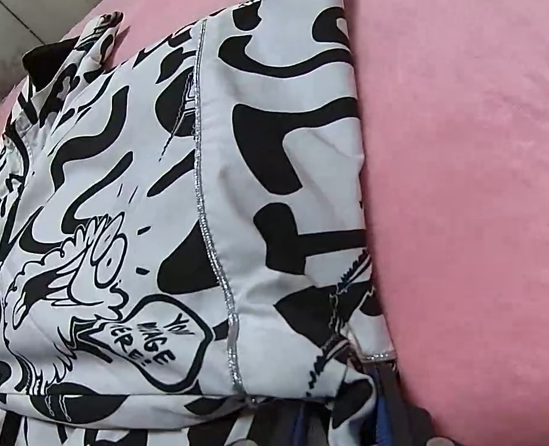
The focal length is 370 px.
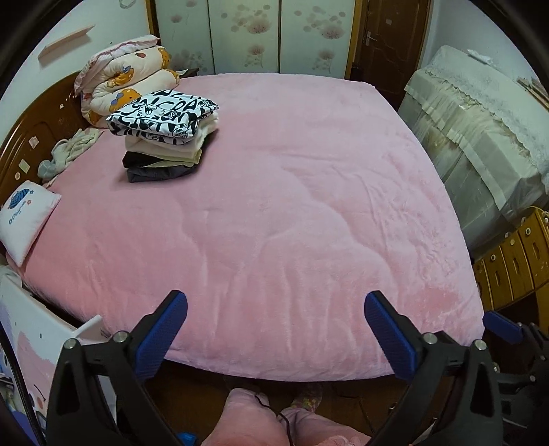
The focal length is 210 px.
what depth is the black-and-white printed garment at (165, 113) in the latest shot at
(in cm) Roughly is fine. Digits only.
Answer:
53
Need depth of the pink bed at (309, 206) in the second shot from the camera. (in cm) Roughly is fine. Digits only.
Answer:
57
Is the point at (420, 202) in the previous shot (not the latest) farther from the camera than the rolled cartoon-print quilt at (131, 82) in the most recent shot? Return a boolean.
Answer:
false
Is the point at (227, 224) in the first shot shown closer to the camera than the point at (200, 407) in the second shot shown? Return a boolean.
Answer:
true
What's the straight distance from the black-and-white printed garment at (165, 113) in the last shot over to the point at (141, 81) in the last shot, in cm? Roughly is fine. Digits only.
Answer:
88
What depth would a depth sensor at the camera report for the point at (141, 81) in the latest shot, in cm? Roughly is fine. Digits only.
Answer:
91
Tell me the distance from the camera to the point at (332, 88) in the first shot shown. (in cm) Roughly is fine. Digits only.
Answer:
15
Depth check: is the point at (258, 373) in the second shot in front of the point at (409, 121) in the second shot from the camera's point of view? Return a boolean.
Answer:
true
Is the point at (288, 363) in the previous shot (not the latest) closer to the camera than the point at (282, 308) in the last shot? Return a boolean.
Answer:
true
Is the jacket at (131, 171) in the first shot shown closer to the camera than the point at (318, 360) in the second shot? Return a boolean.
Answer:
true
